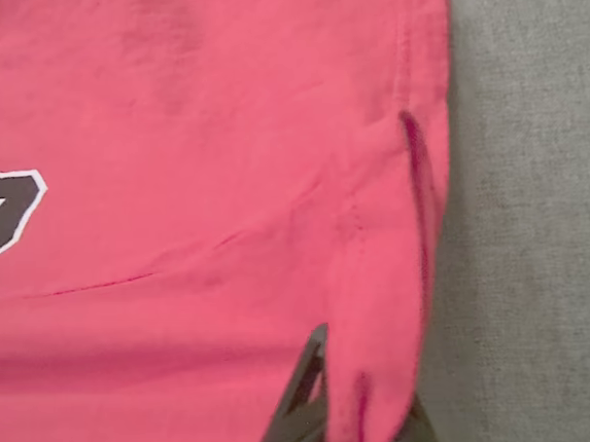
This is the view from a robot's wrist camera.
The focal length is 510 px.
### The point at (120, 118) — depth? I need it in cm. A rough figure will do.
20 centimeters

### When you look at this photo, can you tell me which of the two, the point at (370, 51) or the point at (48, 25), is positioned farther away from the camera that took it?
The point at (48, 25)

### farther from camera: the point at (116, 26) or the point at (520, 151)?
The point at (116, 26)

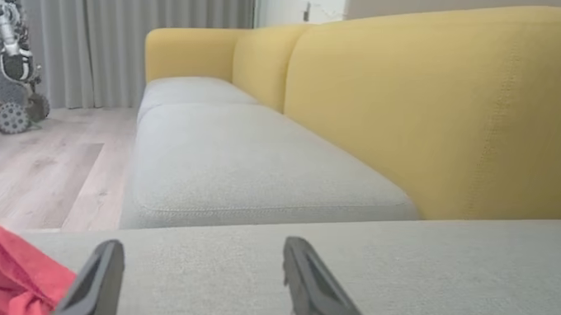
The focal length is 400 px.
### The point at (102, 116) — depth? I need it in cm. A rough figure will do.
315 centimeters

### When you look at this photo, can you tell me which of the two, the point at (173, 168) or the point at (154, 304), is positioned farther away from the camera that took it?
The point at (173, 168)

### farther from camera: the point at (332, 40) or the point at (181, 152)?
The point at (332, 40)

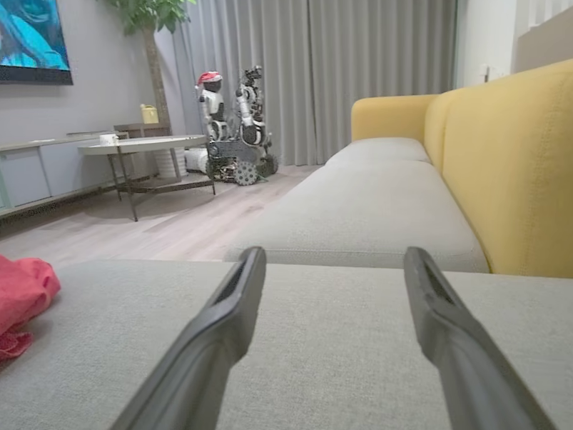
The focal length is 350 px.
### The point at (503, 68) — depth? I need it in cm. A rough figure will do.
169 centimeters

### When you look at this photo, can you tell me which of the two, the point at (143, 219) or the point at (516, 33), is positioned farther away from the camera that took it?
The point at (143, 219)

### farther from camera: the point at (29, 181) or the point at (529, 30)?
The point at (29, 181)

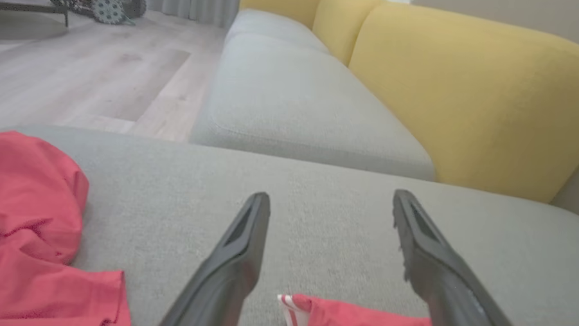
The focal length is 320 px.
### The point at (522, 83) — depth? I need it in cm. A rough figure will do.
60 centimeters

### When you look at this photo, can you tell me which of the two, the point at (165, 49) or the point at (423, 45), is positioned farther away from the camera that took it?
The point at (165, 49)

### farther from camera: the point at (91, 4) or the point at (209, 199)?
The point at (91, 4)

